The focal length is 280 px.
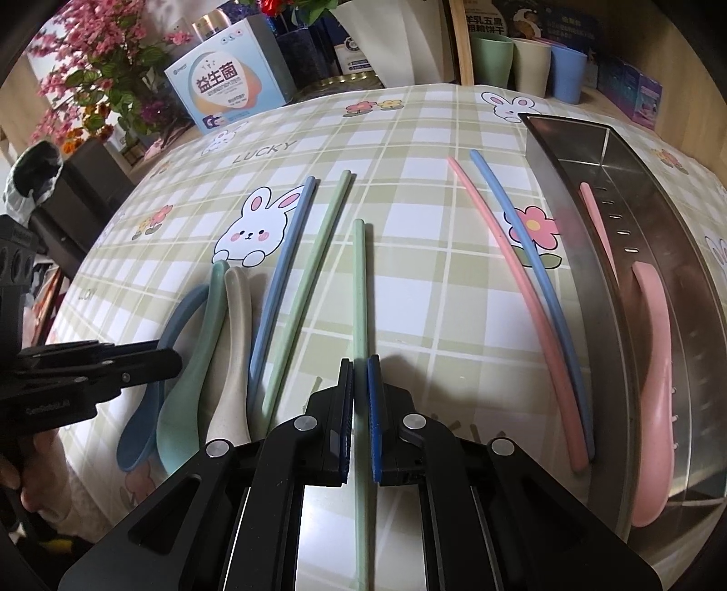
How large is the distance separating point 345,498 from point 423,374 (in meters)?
0.068

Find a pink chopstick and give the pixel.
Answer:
(595, 213)

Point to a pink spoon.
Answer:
[654, 363]

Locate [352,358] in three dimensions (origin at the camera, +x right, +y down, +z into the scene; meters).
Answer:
(-0.003, 0.027, 0.136)

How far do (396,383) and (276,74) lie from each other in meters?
0.605

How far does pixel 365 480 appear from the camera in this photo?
4.08 inches

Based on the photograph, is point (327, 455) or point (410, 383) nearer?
point (327, 455)

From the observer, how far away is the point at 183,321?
159 mm

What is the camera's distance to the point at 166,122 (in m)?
0.667

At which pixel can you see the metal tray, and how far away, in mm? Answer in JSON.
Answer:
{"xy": [572, 195], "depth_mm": 106}

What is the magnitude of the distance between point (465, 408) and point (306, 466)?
0.250ft

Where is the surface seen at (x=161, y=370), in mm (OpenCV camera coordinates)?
(-117, 40, 133)

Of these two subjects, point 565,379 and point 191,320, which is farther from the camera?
point 191,320

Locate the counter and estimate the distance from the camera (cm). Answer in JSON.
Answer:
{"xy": [432, 254], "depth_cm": 15.6}

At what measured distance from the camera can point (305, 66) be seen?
0.472 metres

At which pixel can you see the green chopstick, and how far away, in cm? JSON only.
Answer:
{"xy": [358, 282], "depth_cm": 15.5}

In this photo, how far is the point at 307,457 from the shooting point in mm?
68

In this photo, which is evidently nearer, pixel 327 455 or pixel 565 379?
pixel 327 455

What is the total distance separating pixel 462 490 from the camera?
5.1 centimetres

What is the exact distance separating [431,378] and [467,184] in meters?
0.136

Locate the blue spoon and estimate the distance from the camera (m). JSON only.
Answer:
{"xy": [181, 313], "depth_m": 0.158}

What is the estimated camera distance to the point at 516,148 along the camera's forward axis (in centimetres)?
19.4

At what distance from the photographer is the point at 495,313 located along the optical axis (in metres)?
0.129
